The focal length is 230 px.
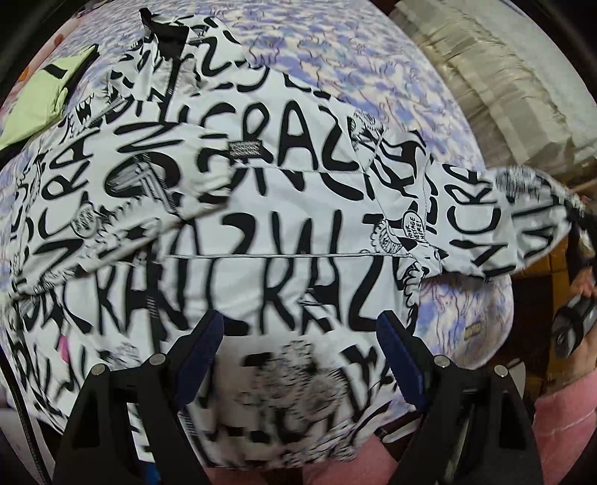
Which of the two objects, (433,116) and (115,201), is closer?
(115,201)

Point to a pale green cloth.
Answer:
[41, 101]

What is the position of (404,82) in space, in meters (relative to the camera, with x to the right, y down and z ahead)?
(0.254, -0.402, 0.390)

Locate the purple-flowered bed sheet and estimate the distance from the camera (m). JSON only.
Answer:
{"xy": [336, 63], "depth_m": 0.349}

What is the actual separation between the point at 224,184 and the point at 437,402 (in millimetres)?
267

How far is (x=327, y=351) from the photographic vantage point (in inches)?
9.21

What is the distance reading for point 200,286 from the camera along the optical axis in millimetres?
219

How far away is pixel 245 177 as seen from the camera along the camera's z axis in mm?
255

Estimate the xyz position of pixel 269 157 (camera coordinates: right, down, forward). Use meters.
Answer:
(-0.035, -0.119, 0.273)

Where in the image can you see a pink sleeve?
(560, 429)

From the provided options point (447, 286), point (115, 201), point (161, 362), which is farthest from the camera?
point (447, 286)

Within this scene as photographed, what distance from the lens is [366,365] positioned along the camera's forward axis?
0.778 feet

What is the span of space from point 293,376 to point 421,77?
0.72 meters

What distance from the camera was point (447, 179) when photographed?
34.6 cm

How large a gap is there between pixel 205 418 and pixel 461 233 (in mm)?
451

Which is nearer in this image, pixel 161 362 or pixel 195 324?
pixel 161 362

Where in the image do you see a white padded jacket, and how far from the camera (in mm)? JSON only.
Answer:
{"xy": [261, 224], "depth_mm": 251}

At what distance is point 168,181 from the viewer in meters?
0.23

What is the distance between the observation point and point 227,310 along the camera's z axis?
0.728 ft

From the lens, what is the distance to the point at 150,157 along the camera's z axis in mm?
230

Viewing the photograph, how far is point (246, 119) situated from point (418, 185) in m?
0.28
